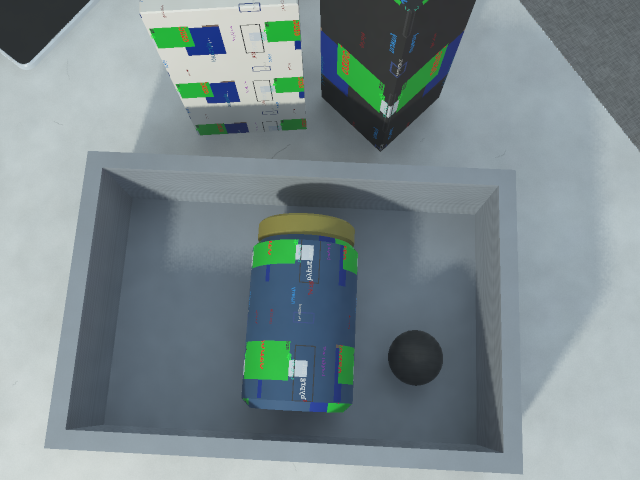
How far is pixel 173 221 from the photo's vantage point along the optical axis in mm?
507

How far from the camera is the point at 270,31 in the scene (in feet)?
1.26

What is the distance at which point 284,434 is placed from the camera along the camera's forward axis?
46.6cm

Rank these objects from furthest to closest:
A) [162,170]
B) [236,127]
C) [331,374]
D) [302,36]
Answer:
[302,36] > [236,127] > [162,170] > [331,374]

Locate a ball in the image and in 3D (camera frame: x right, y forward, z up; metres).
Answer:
(415, 357), at (0.067, 0.441, -0.082)

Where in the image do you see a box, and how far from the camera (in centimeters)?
(232, 61), 41.6 centimeters

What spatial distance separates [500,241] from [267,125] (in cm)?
21.0

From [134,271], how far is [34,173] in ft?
0.40

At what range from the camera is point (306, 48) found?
547 mm

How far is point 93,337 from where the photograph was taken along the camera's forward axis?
0.44m

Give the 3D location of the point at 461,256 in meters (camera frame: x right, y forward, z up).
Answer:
(0.112, 0.499, -0.013)

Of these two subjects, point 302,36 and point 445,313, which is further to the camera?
point 302,36

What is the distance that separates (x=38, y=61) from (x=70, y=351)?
27.2cm

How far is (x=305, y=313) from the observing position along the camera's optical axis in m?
0.41

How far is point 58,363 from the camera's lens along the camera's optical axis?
0.41 meters

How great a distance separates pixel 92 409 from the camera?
445 mm

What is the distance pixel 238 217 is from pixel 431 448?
0.23 metres

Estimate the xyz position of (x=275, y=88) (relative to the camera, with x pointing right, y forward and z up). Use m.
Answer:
(-0.032, 0.456, 0.109)

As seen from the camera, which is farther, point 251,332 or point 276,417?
point 276,417
